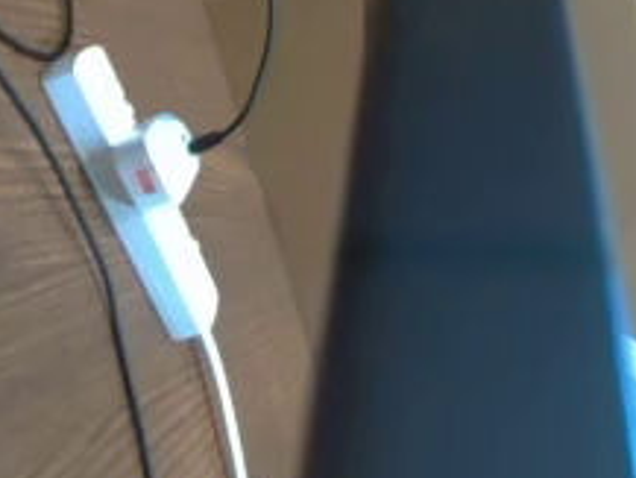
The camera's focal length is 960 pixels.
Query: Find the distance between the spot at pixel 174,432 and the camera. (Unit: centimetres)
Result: 63 cm.
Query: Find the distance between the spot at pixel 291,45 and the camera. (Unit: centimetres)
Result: 98 cm.
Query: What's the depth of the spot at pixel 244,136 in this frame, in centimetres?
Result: 99 cm.
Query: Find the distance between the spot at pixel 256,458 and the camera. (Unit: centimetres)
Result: 75 cm.
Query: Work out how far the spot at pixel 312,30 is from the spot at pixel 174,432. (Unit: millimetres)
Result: 492 mm.
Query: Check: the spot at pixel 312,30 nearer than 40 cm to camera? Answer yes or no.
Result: No.
